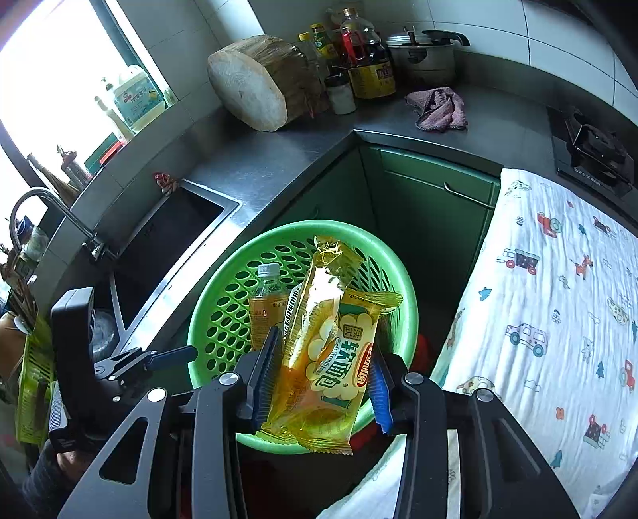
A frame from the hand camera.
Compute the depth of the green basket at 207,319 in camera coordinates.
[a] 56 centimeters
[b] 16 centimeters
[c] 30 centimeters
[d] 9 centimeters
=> c
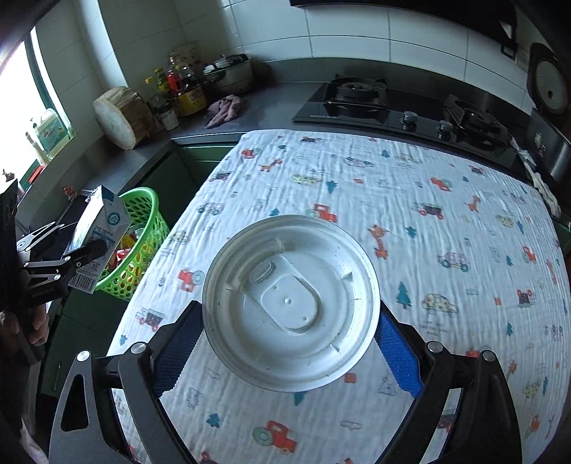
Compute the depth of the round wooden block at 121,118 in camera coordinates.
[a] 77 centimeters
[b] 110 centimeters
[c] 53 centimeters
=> c
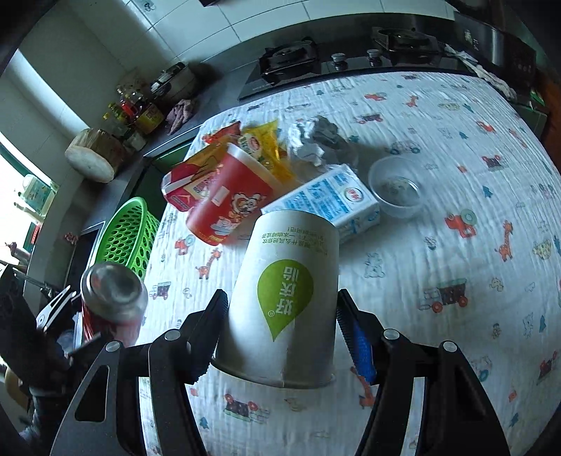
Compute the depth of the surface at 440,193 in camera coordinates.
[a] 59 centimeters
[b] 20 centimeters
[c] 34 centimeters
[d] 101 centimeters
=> b
